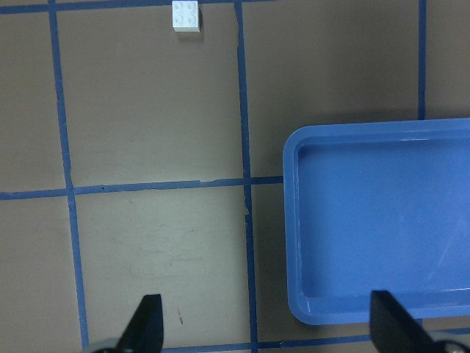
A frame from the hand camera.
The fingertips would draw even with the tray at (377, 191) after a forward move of 31.3 cm.
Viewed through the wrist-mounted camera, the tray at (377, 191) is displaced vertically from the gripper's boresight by 0.3 cm up.
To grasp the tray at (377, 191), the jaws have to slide right.
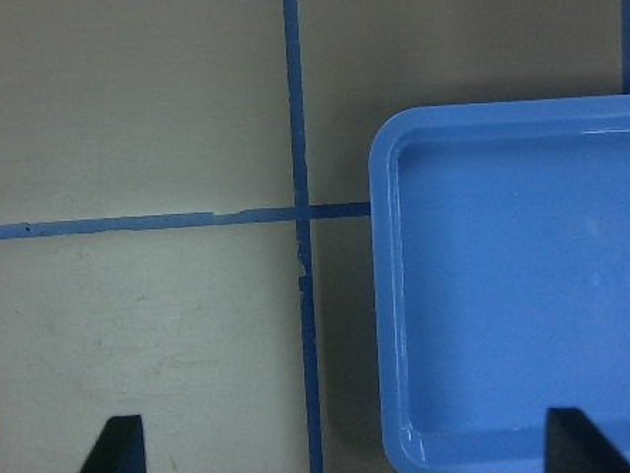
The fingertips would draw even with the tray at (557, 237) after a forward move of 32.0 cm.
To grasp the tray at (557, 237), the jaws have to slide right.
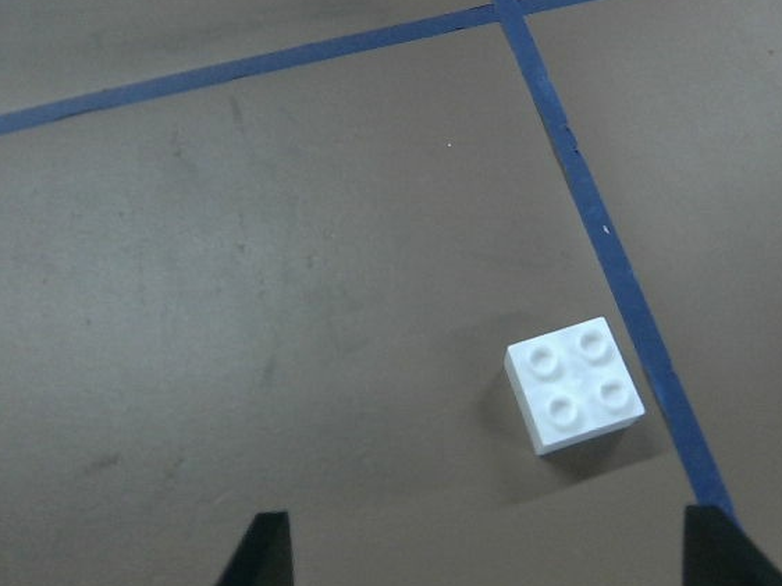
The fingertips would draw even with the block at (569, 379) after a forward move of 3.5 cm.
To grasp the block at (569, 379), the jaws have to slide right.
